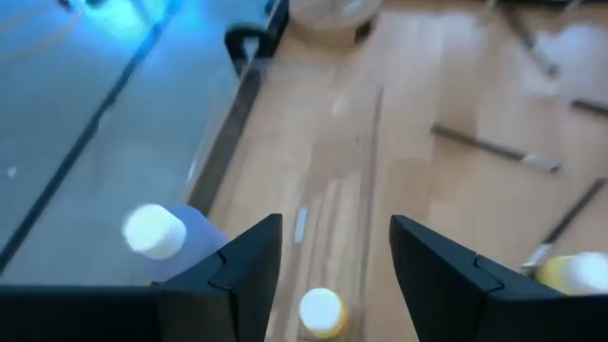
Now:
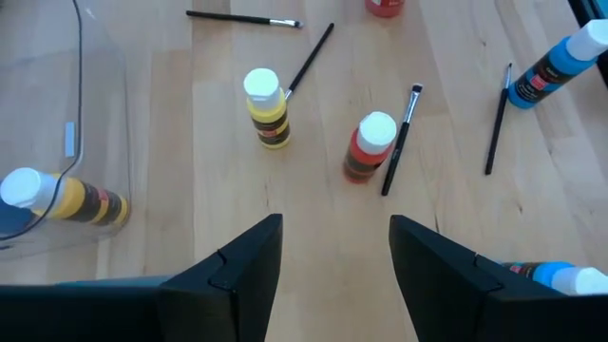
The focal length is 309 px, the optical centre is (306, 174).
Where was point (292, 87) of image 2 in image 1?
[550, 240]
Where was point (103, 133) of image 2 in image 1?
[330, 227]
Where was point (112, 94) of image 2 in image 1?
[346, 189]
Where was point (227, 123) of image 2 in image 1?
hidden
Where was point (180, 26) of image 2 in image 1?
[423, 137]
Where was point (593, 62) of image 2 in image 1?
out of view
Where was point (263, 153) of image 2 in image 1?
hidden
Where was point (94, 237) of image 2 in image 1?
[304, 340]
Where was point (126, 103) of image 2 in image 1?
[358, 202]
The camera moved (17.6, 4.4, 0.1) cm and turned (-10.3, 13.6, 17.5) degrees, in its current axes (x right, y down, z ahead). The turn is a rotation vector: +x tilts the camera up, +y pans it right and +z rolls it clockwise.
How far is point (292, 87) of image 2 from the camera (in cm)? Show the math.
In image 1: (550, 240)
Lens distortion: small
Without the rotation = (550, 240) rotated by (10.3, -13.6, -17.5) degrees = (448, 124)
Parallax in x = 448 − 292 = 156 px
Pixels from centre = 448 − 306 = 142 px
Depth = (focal length × move right − pixels from centre × move ahead) ÷ parallax = (309 × 17.6 − 142 × 0.1) ÷ 156 = (5438.4 − 14.2) ÷ 156 = 5424.2 ÷ 156 = 34.8 cm
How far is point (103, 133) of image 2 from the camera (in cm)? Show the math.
In image 1: (330, 227)
Lens distortion: small
Without the rotation = (330, 227) rotated by (10.3, -13.6, -17.5) degrees = (264, 173)
Parallax in x = 264 − 103 = 161 px
Pixels from centre = 264 − 306 = -42 px
Depth = (focal length × move right − pixels from centre × move ahead) ÷ parallax = (309 × 17.6 − (-42) × 0.1) ÷ 161 = (5438.4 − (-4.2)) ÷ 161 = 5442.6 ÷ 161 = 33.8 cm
